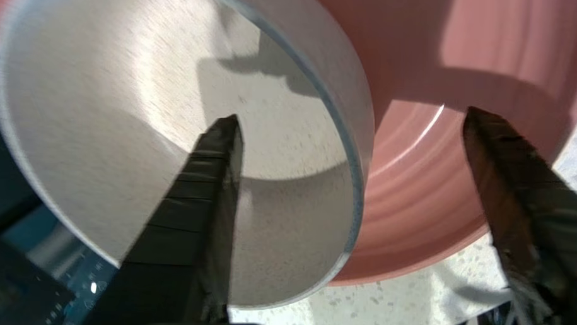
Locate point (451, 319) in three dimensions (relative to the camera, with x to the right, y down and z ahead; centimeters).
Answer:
(8.0, 7.7, 19.8)

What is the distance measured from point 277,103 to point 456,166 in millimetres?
73

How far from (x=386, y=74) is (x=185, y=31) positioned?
0.077 meters

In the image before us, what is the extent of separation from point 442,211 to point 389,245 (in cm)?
2.6

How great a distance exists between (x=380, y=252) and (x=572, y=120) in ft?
0.270

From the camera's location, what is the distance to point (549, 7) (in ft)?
0.370

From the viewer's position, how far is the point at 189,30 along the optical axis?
0.502ft

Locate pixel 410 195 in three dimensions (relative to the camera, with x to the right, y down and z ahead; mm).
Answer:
(49, 13, 160)

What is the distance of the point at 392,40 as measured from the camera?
139mm

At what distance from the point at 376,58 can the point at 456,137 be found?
0.042 metres

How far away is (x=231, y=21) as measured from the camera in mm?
149

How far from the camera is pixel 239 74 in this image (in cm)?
16.1

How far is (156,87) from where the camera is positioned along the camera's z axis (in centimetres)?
16.6

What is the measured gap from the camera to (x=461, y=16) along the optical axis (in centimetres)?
12.6

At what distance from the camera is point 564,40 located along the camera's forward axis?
0.112 metres

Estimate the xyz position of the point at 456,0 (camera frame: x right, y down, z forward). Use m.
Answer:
(0.053, -0.051, 0.124)

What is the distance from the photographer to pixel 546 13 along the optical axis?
0.114 metres
